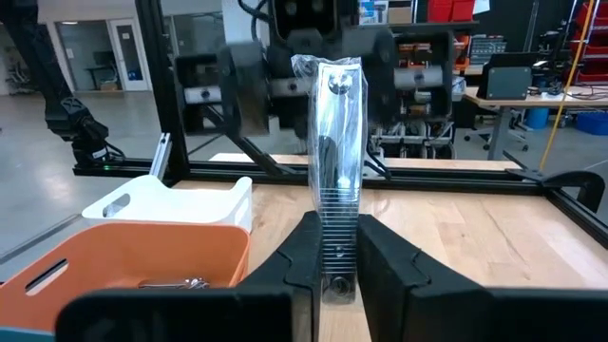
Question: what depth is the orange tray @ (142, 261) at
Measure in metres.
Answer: About 0.381m.

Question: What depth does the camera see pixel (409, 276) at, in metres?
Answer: About 0.062m.

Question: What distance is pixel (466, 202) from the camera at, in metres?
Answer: About 0.540m.

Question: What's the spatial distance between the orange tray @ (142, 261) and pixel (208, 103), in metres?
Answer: About 0.265m.

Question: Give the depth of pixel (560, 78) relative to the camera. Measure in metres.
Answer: About 2.124m.

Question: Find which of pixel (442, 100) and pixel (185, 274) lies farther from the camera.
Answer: Pixel (185, 274).

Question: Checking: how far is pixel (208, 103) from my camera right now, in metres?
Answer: About 0.219m.

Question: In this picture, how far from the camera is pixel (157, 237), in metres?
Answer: About 0.369m.

